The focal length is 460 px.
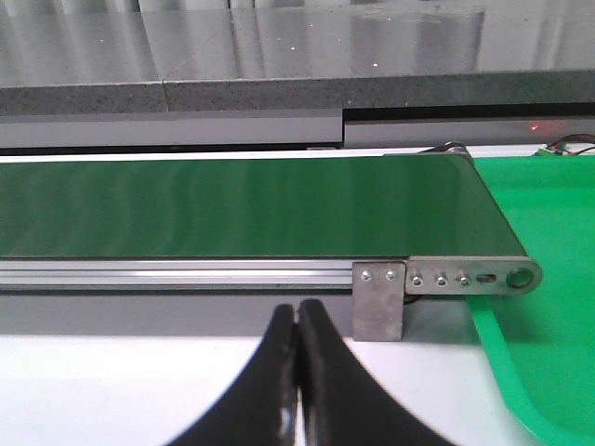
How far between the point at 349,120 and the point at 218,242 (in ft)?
1.097

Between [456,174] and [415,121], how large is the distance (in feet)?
0.738

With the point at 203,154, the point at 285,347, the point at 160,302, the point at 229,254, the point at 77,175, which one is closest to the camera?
the point at 285,347

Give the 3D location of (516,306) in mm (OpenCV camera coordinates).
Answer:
(162, 69, 337)

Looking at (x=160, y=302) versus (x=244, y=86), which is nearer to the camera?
(x=160, y=302)

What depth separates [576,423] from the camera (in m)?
0.259

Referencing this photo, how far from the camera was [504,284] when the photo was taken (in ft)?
0.934

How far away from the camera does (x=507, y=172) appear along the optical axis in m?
0.476

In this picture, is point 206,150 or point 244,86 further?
point 206,150

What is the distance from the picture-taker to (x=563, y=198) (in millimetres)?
462

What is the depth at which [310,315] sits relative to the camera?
0.103 meters

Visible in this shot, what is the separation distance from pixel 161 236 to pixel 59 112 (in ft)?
1.190

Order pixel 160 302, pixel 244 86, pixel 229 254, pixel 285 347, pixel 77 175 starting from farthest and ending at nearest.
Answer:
pixel 244 86 → pixel 77 175 → pixel 160 302 → pixel 229 254 → pixel 285 347

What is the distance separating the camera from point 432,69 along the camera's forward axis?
549mm

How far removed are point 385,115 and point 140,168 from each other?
12.49 inches

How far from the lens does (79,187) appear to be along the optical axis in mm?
389

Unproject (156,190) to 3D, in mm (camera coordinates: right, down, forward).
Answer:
(-113, -18, 377)

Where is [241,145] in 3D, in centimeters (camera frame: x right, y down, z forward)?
(-7.1, -8.9, 61.1)

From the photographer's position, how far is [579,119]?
22.27 inches

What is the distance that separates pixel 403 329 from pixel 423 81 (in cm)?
32.1

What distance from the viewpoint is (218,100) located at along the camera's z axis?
56.4cm

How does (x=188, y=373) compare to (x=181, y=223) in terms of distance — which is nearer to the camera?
(x=188, y=373)

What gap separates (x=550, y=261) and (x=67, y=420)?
1.219 ft
